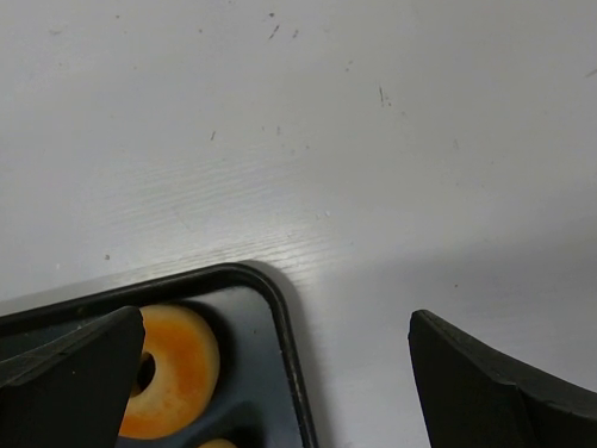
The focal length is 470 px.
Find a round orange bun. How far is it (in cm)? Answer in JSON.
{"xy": [179, 340], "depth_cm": 29.6}
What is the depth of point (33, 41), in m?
0.350
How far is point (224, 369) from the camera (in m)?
0.324
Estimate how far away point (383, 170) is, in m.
0.298
